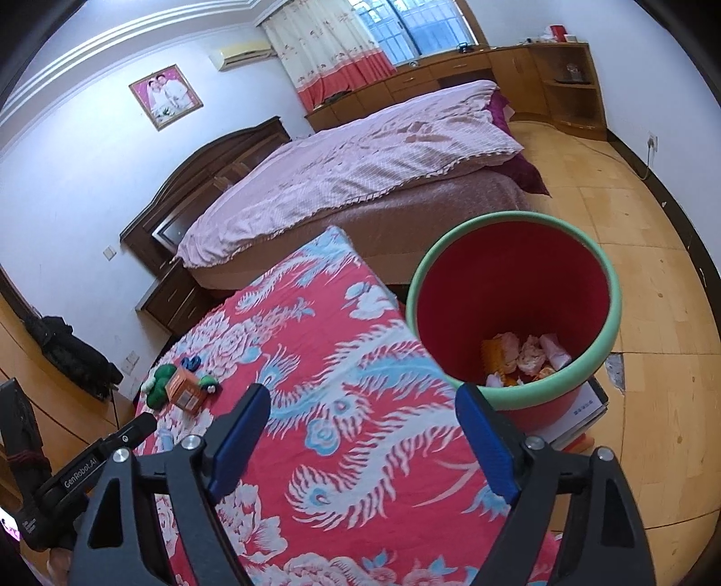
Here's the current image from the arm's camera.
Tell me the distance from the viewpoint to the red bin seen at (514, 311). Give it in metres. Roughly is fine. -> 0.40
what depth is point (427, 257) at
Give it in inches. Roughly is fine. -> 13
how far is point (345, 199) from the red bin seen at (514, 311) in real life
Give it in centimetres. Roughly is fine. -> 60
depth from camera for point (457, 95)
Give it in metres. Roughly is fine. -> 1.14
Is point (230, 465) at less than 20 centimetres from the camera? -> Yes
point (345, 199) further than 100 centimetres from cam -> No
